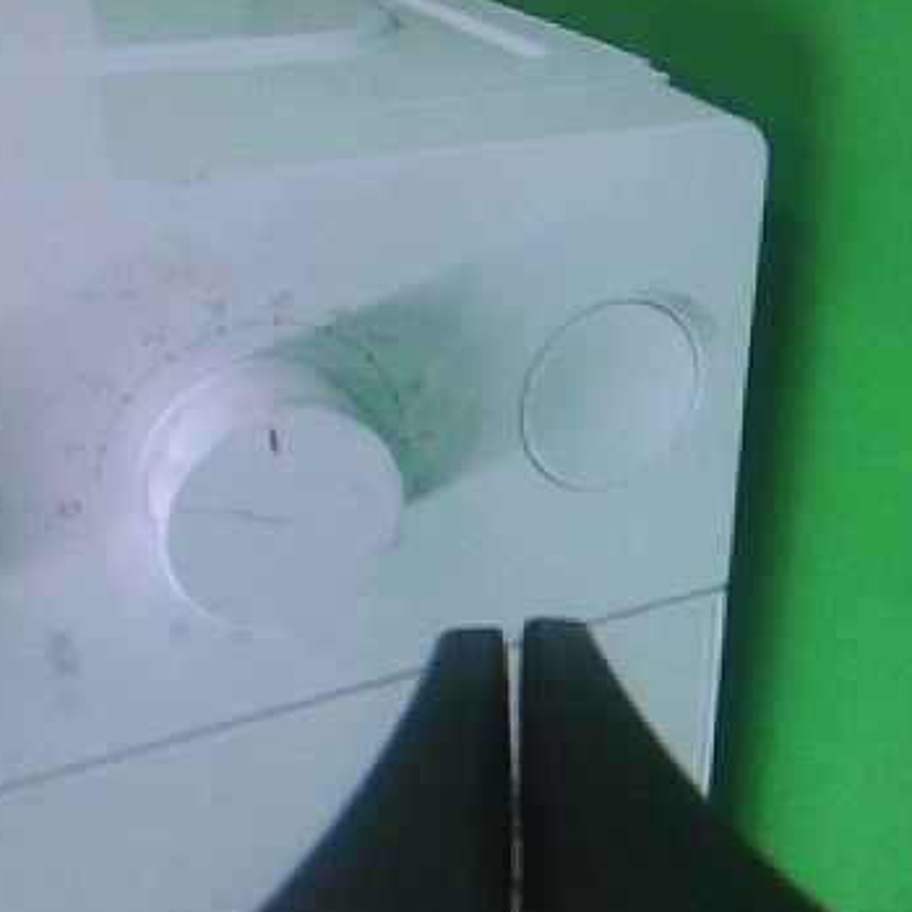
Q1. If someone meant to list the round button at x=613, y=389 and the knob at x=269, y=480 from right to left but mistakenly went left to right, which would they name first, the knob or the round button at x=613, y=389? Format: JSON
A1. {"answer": "the knob"}

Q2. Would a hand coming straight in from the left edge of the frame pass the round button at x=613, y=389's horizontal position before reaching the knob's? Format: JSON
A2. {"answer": "no"}

